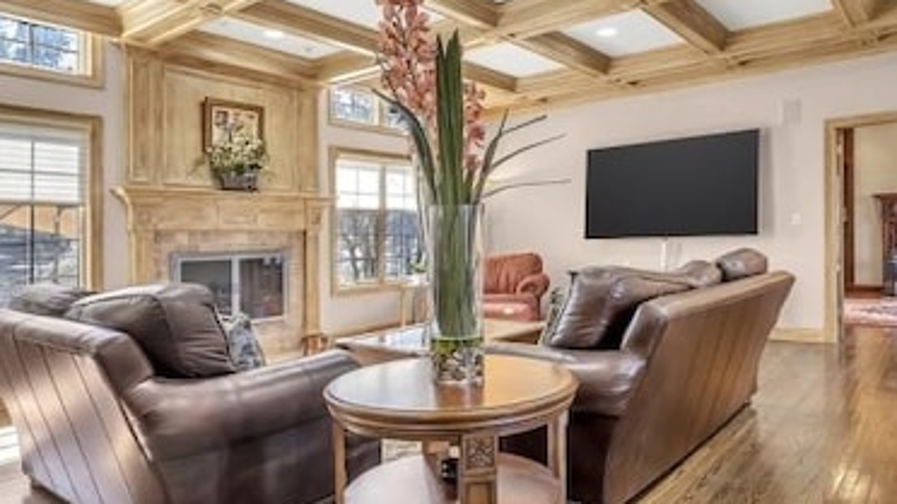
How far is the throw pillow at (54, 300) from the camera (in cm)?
247.7
